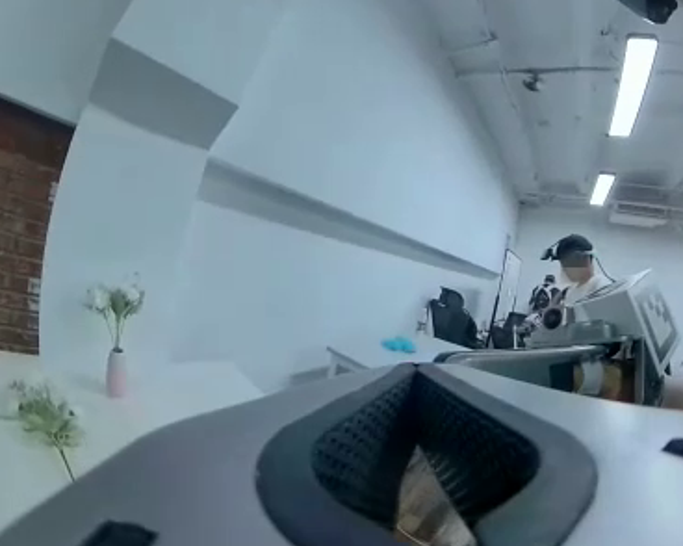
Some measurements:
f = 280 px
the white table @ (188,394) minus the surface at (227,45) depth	0.15 metres.
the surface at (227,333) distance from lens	1.31 metres.
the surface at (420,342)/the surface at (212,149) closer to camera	The surface at (212,149).
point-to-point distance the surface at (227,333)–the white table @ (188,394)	0.50 metres.
